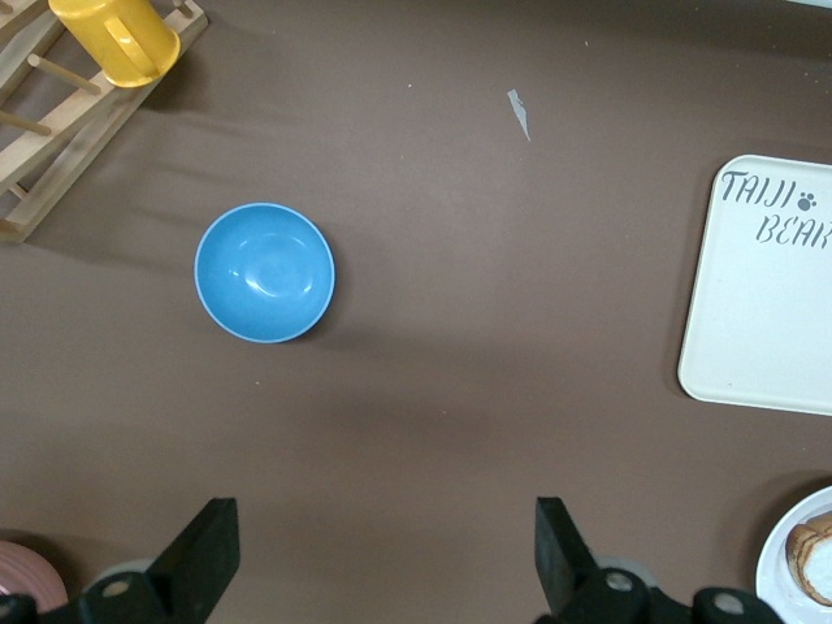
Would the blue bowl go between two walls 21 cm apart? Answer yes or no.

yes

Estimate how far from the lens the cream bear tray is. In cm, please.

54.5

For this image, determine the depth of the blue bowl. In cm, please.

52.5

